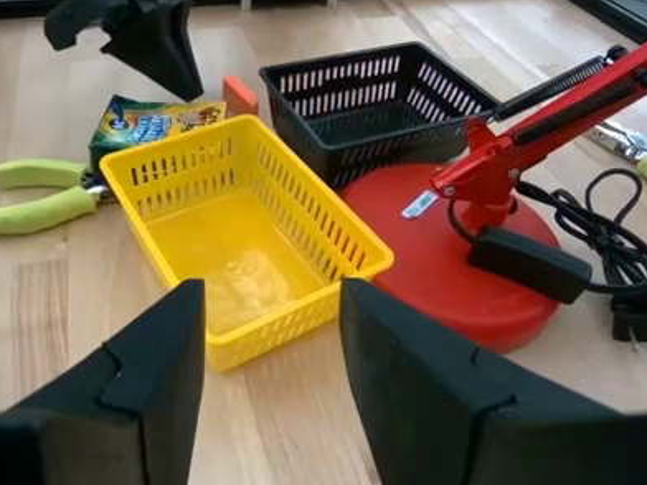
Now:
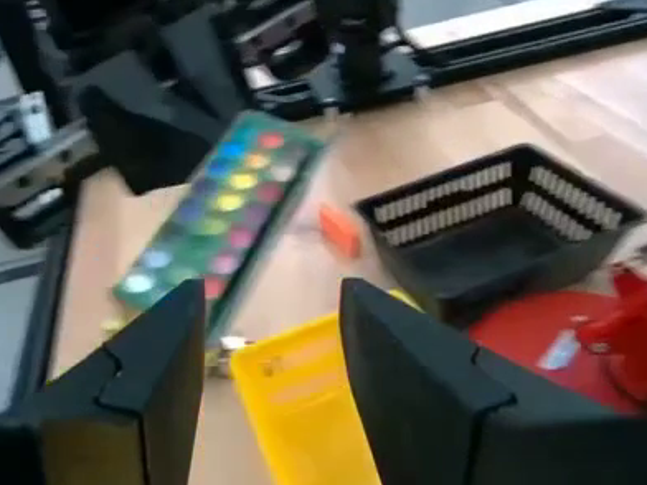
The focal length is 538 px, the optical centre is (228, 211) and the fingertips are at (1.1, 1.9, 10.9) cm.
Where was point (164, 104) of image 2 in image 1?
out of view
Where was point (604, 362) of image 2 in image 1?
[451, 207]
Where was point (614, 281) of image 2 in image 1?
[469, 137]
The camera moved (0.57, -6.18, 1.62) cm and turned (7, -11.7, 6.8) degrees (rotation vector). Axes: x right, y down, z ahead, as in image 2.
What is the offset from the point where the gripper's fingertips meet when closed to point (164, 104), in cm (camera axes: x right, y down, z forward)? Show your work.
In image 1: out of view, so can't triangulate
Estimated depth ≈ 20.2 cm
Right of the camera = (x − centre x) × depth ÷ focal length = (164 − 228) × 20.2 ÷ 538 = -2.4 cm
Down from the camera = (y − centre y) × depth ÷ focal length = (104 − 211) × 20.2 ÷ 538 = -4.0 cm
From the fingertips = (right, down, depth) − fingertips = (-2.4, -4.0, 20.2) − (1.1, 1.9, 10.9) = (-3.5, -5.9, 9.3) cm
Would the fingertips close on that exact spot? no
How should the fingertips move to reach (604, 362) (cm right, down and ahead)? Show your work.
In image 1: (451, 207)
Lens distortion: small
Without the rotation = (451, 207) rotated by (-7, 11.7, -6.8) degrees = (597, 240)
Disparity in y = 240 − 362 = -122 px
Pixels from centre = 240 − 211 = 29 px
Depth = (focal length × move down − pixels from centre × move ahead) ÷ disparity = (538 × (-6.18) − 29 × 1.62) ÷ (-122) = (-3324.84 − 46.98) ÷ (-122) = -3371.82 ÷ (-122) = 27.6 cm
Right of the camera ≈ 19.6 cm
Down from the camera ≈ 7.8 cm
From the fingertips = (right, down, depth) − fingertips = (19.6, 7.8, 27.6) − (1.1, 1.9, 10.9) = (18.5, 5.9, 16.7) cm
Would the fingertips close on that exact spot? no
